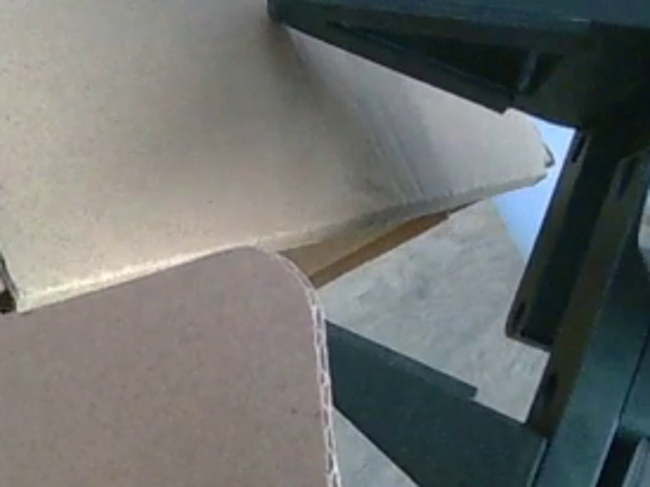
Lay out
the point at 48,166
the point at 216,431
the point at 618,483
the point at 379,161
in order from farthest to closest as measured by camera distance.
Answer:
the point at 379,161
the point at 618,483
the point at 48,166
the point at 216,431

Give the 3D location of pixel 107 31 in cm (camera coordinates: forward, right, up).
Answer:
(15.8, -3.8, 3.7)

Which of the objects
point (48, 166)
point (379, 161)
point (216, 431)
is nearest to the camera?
point (216, 431)

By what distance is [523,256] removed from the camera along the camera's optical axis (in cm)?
81.2

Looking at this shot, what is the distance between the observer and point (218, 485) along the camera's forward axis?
0.298ft

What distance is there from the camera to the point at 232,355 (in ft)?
0.308

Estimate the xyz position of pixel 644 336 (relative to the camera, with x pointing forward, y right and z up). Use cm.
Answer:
(15.9, 5.2, -1.6)

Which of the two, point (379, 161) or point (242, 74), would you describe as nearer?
point (242, 74)

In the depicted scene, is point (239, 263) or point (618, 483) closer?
point (239, 263)

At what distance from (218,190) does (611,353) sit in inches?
2.80

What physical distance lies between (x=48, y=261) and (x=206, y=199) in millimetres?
38

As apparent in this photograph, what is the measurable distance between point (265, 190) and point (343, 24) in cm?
4.1

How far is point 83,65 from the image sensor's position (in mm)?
150

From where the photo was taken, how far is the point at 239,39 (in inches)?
7.41

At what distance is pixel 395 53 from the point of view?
0.660 feet

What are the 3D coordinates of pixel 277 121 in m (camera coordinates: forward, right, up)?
(0.186, -0.010, 0.024)

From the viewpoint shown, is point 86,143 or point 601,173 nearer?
point 86,143

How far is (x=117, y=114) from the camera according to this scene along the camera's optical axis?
151mm

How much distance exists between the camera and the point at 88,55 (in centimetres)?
15.2

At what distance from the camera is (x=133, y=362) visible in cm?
10.2

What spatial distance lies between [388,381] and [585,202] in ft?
0.221

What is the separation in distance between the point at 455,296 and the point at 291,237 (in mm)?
545

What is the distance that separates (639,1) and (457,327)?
54.3cm
